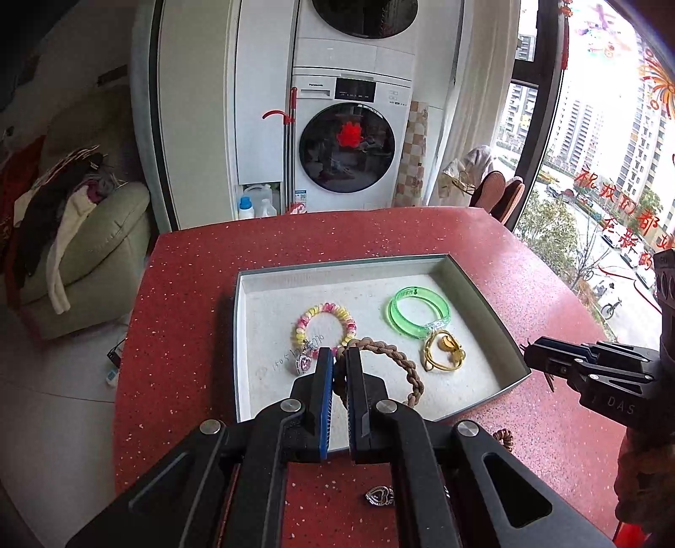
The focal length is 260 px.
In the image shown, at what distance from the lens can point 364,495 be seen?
0.164 metres

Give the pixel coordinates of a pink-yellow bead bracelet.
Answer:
[325, 323]

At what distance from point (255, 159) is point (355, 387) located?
131.9cm

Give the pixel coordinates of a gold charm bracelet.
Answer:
(442, 352)

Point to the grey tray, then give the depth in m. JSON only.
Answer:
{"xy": [476, 291], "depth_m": 0.310}

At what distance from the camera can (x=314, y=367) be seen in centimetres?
24.7

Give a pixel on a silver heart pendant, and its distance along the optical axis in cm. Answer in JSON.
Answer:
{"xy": [379, 495], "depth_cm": 16.1}

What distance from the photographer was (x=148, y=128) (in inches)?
24.81

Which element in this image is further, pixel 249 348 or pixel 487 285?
pixel 487 285

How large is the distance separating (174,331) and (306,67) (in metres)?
1.185

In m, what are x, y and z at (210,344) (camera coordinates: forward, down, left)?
(0.260, 0.062, 0.144)

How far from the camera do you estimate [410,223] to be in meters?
0.492

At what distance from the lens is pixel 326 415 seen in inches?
3.01

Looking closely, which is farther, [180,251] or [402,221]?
[402,221]

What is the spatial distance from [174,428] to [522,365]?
0.369 m

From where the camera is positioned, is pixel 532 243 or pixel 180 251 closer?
pixel 180 251

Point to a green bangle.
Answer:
(417, 312)

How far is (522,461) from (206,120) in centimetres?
114.9

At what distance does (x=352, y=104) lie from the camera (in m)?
1.014

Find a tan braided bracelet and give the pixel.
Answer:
[399,359]

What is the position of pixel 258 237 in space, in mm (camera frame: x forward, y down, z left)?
(414, -85, 136)

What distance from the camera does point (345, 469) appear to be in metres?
0.181

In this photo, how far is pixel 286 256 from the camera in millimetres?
379
